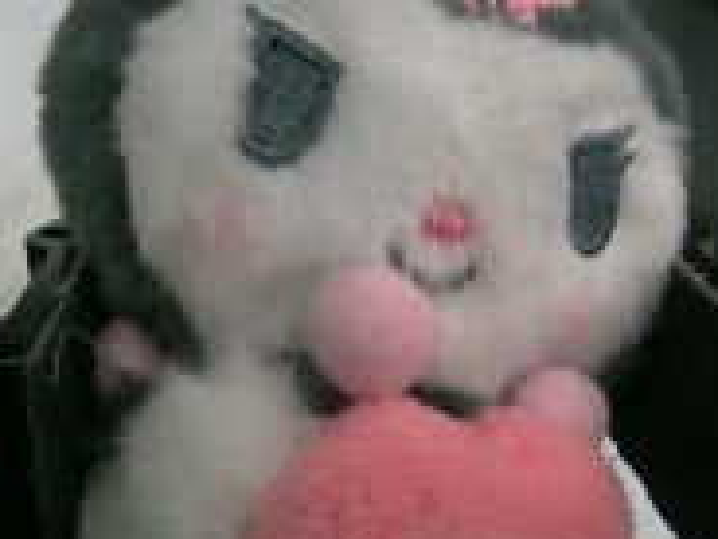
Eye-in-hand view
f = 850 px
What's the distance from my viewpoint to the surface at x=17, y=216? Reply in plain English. The distance from the camera to the surface at x=17, y=216 is 221 mm.
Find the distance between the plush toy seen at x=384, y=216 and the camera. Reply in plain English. The range from the camera to the plush toy seen at x=384, y=216 is 80 mm.
